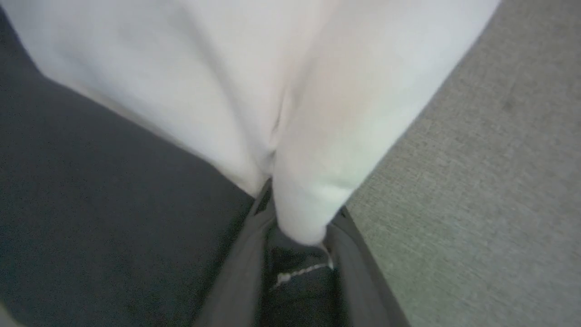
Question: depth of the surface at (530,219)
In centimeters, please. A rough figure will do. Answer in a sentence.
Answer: The camera is 8 centimetres from the surface at (530,219).

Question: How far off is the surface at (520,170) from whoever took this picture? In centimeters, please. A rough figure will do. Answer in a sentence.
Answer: It's 8 centimetres away.

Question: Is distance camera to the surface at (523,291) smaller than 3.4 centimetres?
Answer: nope

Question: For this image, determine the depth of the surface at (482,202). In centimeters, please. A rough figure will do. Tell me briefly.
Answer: Looks like 9 centimetres.

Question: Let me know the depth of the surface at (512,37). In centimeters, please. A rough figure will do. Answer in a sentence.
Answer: I'd say 9 centimetres.

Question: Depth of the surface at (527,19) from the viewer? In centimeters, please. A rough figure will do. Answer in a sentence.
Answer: It's about 9 centimetres away.

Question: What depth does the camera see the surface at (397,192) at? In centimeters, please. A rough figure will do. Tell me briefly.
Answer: Depth: 9 centimetres.

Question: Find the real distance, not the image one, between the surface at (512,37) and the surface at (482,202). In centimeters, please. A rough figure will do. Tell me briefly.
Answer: ~7 centimetres

